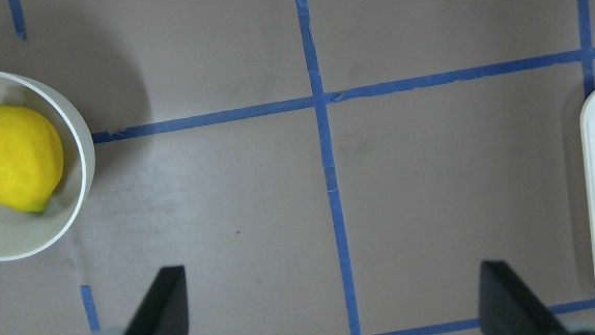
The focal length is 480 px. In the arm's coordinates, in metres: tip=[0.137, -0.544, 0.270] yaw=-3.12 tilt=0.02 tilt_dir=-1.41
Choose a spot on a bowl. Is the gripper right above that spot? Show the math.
Bowl: at (23, 244)
Where the gripper would land: (309, 137)
Gap right in the image ~ -0.235 m
Gap up in the image ~ -0.072 m
Image right, in the arm's axes = (cos(yaw), sin(yaw)) = (cos(-3.12), sin(-3.12)) = (-1.000, -0.022)
Image up, in the arm's axes = (-sin(yaw), cos(yaw)) = (0.022, -1.000)
Move = gap right * image right + gap up * image up = -0.235 * (-1.000, -0.022) + (-0.072) * (0.022, -1.000) = (0.233, 0.077) m
Target = tip + move = (0.137, -0.544) + (0.233, 0.077) = (0.370, -0.467) m
Length of the move = sqrt(0.233**2 + 0.077**2) = 0.245 m
Lined up (within 0.02 m)? 0.245 >= 0.02, so no
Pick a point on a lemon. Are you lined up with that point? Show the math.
Lemon: at (15, 158)
Where the gripper would land: (309, 137)
Gap right in the image ~ -0.233 m
Gap up in the image ~ -0.001 m
Image right, in the arm's axes = (cos(yaw), sin(yaw)) = (cos(-3.12), sin(-3.12)) = (-1.000, -0.022)
Image up, in the arm's axes = (-sin(yaw), cos(yaw)) = (0.022, -1.000)
Move = gap right * image right + gap up * image up = -0.233 * (-1.000, -0.022) + (-0.001) * (0.022, -1.000) = (0.233, 0.006) m
Target = tip + move = (0.137, -0.544) + (0.233, 0.006) = (0.370, -0.538) m
Length of the move = sqrt(0.233**2 + 0.006**2) = 0.233 m
Lined up (within 0.02 m)? 0.233 >= 0.02, so no
